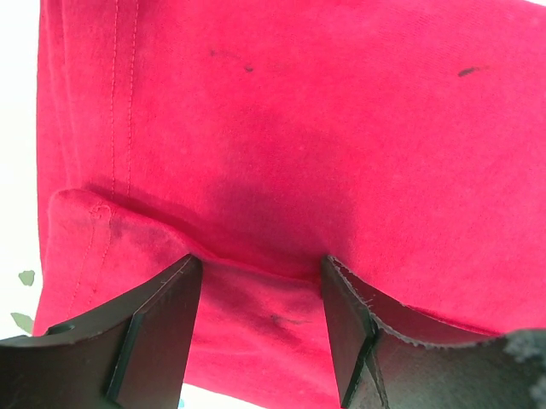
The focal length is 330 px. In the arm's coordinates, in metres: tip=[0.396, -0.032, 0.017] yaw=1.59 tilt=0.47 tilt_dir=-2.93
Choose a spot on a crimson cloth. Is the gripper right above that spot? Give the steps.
Crimson cloth: pixel (258, 136)
Where the gripper would land: (260, 262)
Offset right in the image ≈ 0.000 m
Offset up in the image ≈ 0.055 m
Image right, in the arm's axes = (cos(yaw), sin(yaw)) = (cos(1.59), sin(1.59)) = (-0.019, 1.000)
Image up, in the arm's axes = (-sin(yaw), cos(yaw)) = (-1.000, -0.019)
Move = offset right × image right + offset up × image up = 0.000 × (-0.019, 1.000) + 0.055 × (-1.000, -0.019) = (-0.055, -0.001) m
Target = tip + move = (0.396, -0.032) + (-0.055, -0.001) = (0.341, -0.033) m
Length of the move = √((-0.055)² + (-0.001)²) = 0.055 m
Lined up (within 0.02 m)? 0.055 ≥ 0.02, so no
